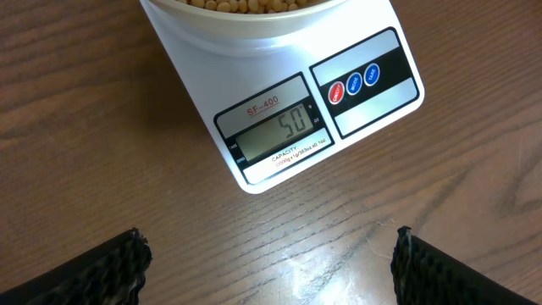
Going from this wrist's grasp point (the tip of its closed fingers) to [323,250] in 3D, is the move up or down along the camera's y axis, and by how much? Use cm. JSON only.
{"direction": "down", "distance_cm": 4.1}

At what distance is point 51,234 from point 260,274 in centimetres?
15.0

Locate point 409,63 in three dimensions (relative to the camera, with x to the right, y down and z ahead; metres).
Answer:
(0.095, -0.062, 0.188)

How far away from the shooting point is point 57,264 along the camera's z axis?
0.190 m

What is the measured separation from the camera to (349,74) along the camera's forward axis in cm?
18.7

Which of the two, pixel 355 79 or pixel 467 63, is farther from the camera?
pixel 467 63

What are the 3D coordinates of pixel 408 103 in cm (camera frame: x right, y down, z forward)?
(9.6, -3.5, 19.2)

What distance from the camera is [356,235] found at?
215 millimetres

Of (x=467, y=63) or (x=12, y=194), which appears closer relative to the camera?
(x=12, y=194)

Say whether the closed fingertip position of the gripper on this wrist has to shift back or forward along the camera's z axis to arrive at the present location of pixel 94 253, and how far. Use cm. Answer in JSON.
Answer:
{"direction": "back", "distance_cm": 1.9}

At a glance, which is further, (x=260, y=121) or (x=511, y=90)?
(x=511, y=90)

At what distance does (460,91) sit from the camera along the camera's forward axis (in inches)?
8.80

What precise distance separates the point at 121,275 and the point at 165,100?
13.8cm

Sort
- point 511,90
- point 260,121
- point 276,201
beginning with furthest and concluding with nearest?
1. point 511,90
2. point 276,201
3. point 260,121

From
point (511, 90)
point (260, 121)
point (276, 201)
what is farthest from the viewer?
point (511, 90)

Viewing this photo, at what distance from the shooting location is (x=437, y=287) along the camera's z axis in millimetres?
77

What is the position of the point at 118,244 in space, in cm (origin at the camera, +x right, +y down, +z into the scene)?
(-4.8, 2.8, 8.4)

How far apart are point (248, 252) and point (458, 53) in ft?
0.761

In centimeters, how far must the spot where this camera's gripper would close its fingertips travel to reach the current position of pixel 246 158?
9.8

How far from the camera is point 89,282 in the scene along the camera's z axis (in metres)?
0.071

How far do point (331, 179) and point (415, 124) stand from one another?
0.269ft

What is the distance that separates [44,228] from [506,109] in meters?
0.368

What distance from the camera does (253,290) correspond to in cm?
20.7

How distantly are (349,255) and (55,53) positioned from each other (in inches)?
10.20

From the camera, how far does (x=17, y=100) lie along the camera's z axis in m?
0.186

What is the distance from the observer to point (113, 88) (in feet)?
0.632

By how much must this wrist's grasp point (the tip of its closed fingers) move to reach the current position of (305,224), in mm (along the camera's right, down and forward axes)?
(26, 21, 115)
